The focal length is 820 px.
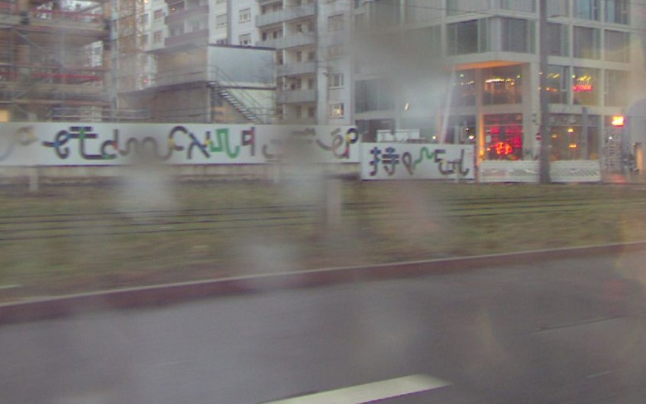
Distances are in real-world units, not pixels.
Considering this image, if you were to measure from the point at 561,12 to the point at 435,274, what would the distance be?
65.1 metres

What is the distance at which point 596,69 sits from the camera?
2883 inches

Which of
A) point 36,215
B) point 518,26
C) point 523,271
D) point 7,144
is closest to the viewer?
point 523,271

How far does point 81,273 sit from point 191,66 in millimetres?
51184

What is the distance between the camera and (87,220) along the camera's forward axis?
51.6 feet

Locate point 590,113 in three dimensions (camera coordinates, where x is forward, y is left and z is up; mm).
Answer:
(73276, -21726, 7277)

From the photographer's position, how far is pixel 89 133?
38738 mm

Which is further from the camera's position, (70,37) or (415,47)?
(415,47)

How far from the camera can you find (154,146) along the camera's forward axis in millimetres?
40691

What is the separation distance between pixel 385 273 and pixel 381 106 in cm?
7031

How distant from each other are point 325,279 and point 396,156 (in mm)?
40784

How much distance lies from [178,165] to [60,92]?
34.9ft

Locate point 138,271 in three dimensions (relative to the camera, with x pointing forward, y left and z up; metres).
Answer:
(8.23, 1.89, -0.70)

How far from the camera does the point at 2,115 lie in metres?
37.7

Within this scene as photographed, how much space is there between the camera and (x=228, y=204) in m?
20.6

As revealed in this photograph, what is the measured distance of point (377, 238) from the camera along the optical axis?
12.7 metres

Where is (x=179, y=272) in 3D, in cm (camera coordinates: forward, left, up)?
(836, 149, -71)

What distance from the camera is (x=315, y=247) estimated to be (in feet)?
34.9

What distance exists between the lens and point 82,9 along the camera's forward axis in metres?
47.2

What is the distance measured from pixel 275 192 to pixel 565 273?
640 inches

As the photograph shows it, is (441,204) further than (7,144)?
No

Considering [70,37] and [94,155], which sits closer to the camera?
[94,155]

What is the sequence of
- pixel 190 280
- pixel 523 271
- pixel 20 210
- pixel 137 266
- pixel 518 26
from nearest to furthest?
pixel 190 280, pixel 137 266, pixel 523 271, pixel 20 210, pixel 518 26
